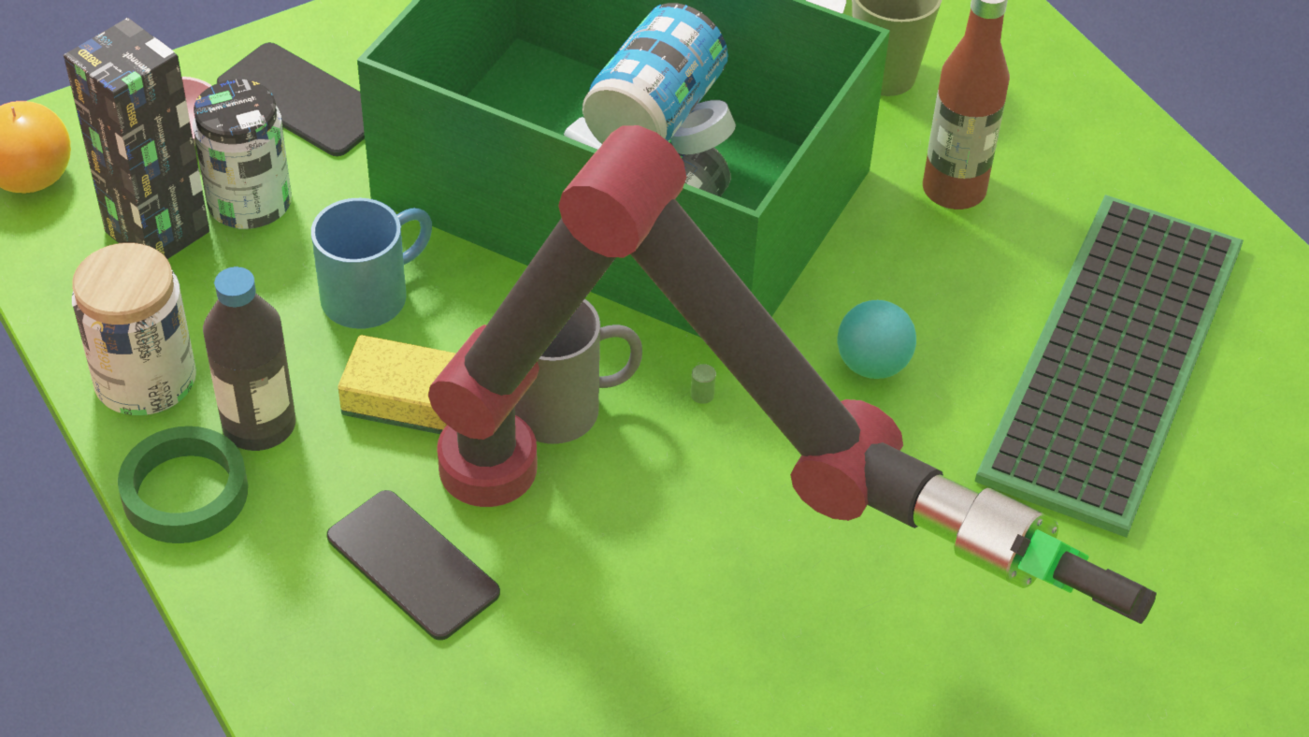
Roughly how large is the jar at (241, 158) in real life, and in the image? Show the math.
Actual size ≈ 13.3 cm
Opposite edges: (230, 79), (252, 227)
Apparent size = √((252 - 230)² + (227 - 79)²) = 150 px
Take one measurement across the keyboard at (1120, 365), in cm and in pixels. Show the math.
Actual size ≈ 13.0 cm
Opposite edges: (1040, 333), (1184, 390)
Apparent size = √((1184 - 1040)² + (390 - 333)²) = 155 px
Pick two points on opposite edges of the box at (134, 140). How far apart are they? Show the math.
Actual size ≈ 9.4 cm
Opposite edges: (86, 152), (190, 128)
Apparent size = √((190 - 86)² + (152 - 128)²) = 107 px
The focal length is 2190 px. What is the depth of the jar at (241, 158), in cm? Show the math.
Depth = focal length × actual size / apparent size = 2190 × 13.3 / 150 = 194.2 cm
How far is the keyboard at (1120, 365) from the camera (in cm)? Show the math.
Depth = focal length × actual size / apparent size = 2190 × 13.0 / 155 = 183.7 cm
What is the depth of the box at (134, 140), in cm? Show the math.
Depth = focal length × actual size / apparent size = 2190 × 9.4 / 107 = 192.4 cm
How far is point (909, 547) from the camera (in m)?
1.758
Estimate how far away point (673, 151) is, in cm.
146.4
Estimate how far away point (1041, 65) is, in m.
2.136
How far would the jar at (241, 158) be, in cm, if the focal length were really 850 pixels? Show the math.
Depth = focal length × actual size / apparent size = 850 × 13.3 / 150 = 75.4 cm
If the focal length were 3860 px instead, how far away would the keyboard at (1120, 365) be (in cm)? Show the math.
Depth = focal length × actual size / apparent size = 3860 × 13.0 / 155 = 323.7 cm
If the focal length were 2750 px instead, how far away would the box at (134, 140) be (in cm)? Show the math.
Depth = focal length × actual size / apparent size = 2750 × 9.4 / 107 = 241.6 cm
